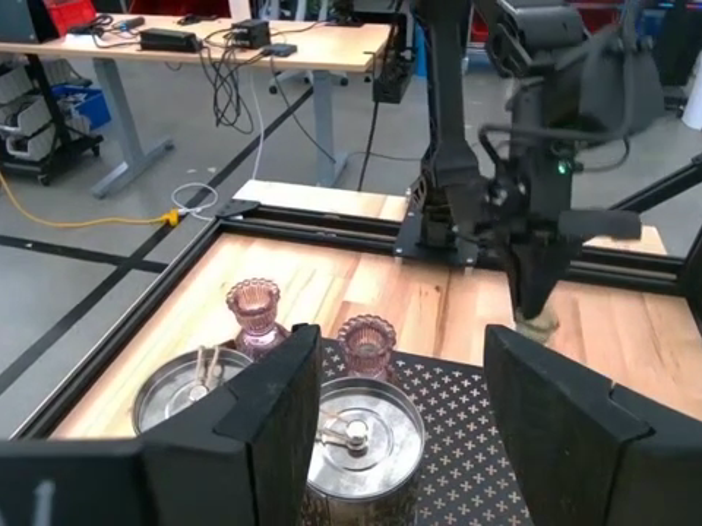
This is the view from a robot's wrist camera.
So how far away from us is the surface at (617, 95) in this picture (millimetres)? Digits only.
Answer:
331
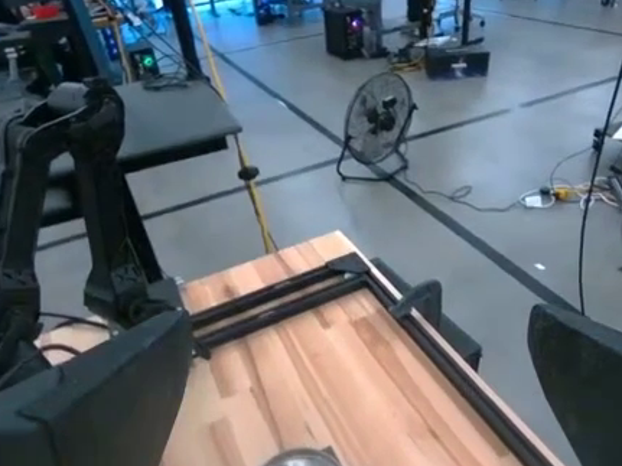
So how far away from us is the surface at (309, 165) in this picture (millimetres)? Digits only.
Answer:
3251
